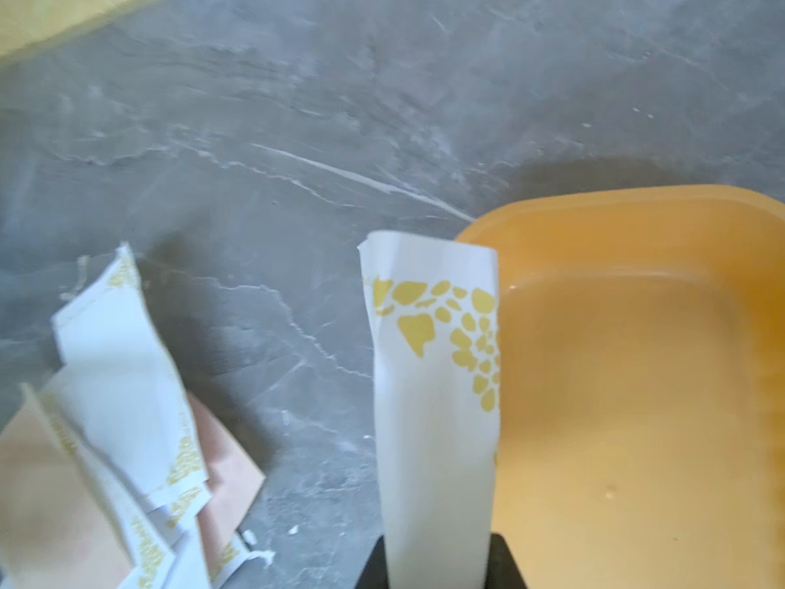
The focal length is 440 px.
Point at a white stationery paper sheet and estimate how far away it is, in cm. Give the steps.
Location: (123, 395)
Edges: (82, 293), (165, 505)
Size in the image = √((165 − 82)² + (505 − 293)²) = 228 px
Real size ≈ 15.0 cm
Depth = focal length × real size ÷ size in the image = 440 × 15.0 ÷ 228 = 28.9 cm
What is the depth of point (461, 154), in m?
0.29
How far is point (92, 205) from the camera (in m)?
0.36
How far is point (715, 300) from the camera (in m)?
0.23
